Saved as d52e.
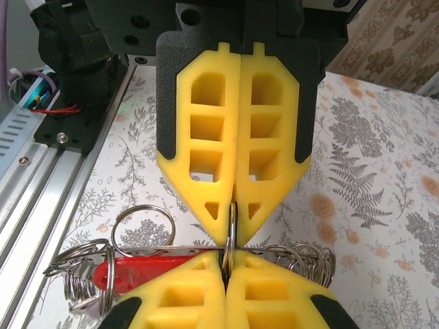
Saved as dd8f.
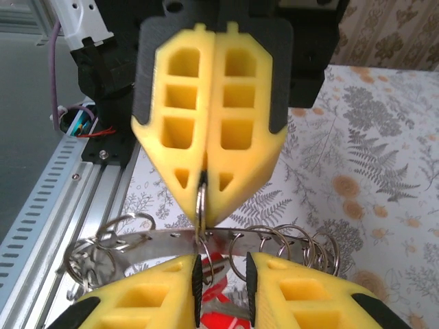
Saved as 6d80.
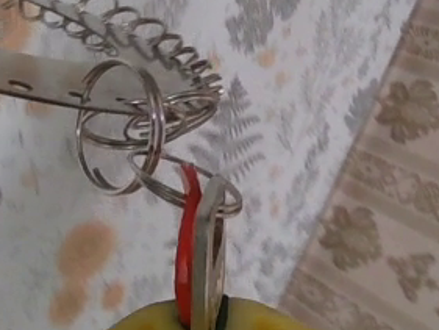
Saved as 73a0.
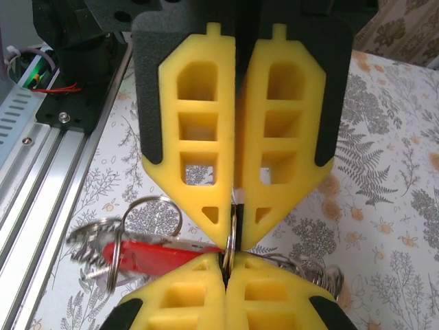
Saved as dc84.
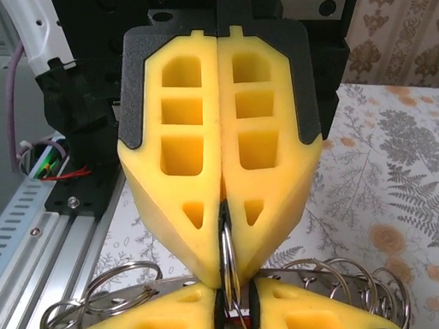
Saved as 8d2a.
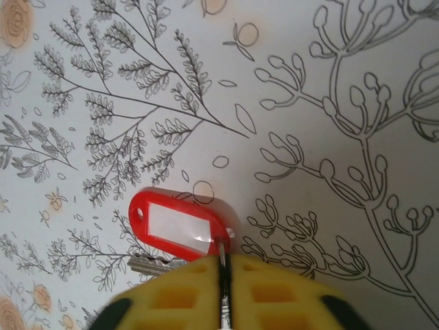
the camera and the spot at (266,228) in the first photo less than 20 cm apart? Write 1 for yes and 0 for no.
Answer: 0
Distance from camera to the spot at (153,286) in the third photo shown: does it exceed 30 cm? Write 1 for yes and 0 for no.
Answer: 1
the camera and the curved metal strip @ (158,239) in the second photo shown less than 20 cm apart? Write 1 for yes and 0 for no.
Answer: 1
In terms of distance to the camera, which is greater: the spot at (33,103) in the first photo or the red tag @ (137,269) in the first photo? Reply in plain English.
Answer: Probably the spot at (33,103) in the first photo.
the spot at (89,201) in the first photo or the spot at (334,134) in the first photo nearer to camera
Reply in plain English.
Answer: The spot at (89,201) in the first photo is in front.
